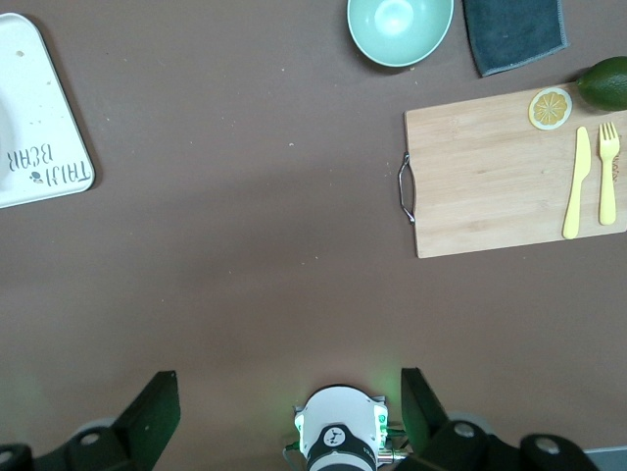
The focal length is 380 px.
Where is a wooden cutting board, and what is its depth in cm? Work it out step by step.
Pixel: (493, 176)
Opposite edges: (512, 93), (528, 244)
Size in the image = sqrt((528 - 512)^2 + (244 - 93)^2) = 152 px
True size: about 23.7 cm
Distance = focal length * true size / size in the image = 380 * 23.7 / 152 = 59.2 cm
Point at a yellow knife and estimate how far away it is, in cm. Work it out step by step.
Pixel: (582, 152)
Opposite edges: (571, 238), (586, 129)
Size in the image = sqrt((586 - 571)^2 + (238 - 129)^2) = 110 px
True size: about 16.8 cm
Distance = focal length * true size / size in the image = 380 * 16.8 / 110 = 58.0 cm
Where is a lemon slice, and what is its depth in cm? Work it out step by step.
Pixel: (552, 105)
Opposite edges: (550, 87), (550, 130)
Size in the image = 130 - 87 = 43 px
True size: about 5.9 cm
Distance = focal length * true size / size in the image = 380 * 5.9 / 43 = 52.1 cm
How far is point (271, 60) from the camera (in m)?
0.56
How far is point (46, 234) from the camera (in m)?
0.67
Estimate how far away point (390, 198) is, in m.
0.61
